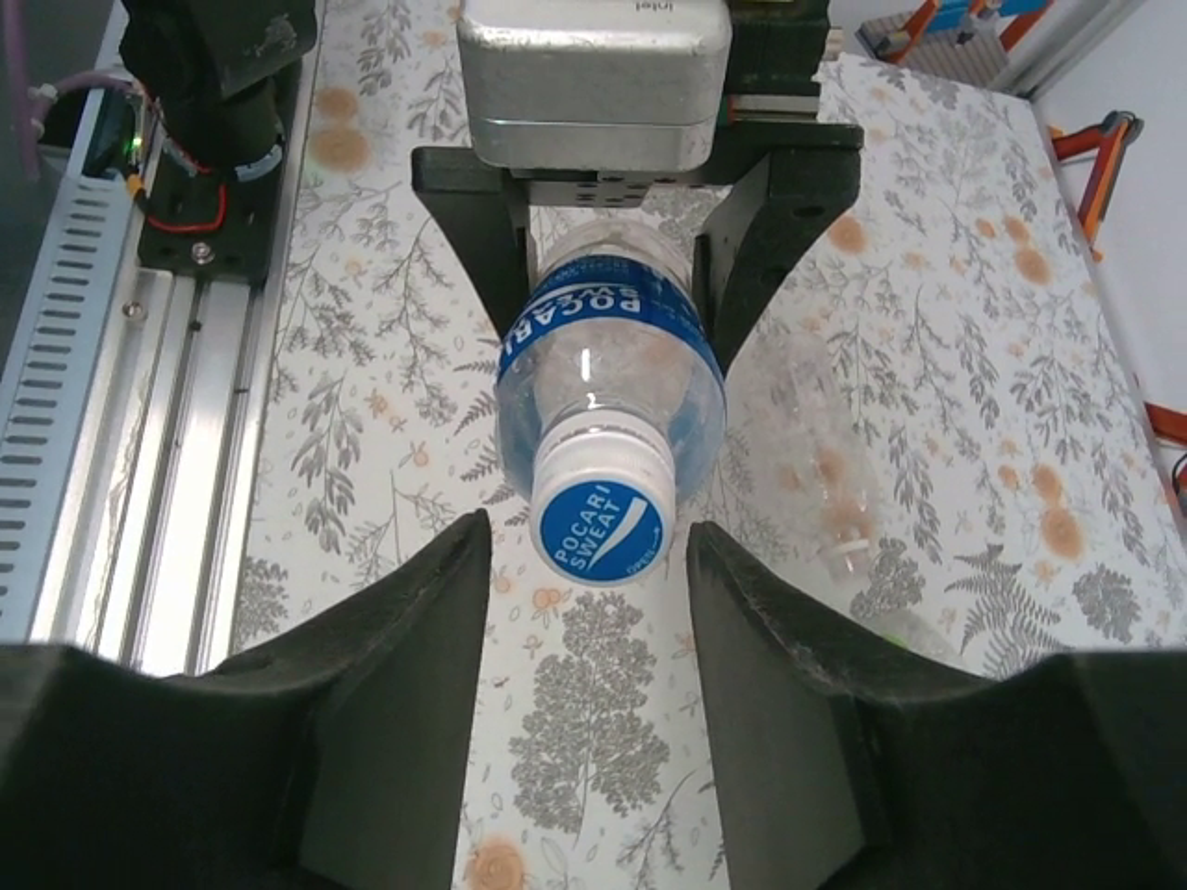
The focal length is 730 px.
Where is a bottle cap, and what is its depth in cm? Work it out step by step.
Pixel: (603, 492)
Edges: (602, 410), (602, 584)
Size in the image = 584 − 410 = 174 px
Actual size ≈ 3.6 cm
Distance from the camera = focal length × actual size / size in the image = 730 × 3.6 / 174 = 15.1 cm
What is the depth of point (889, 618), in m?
0.49
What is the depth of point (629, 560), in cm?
14.6
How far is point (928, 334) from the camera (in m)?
0.60
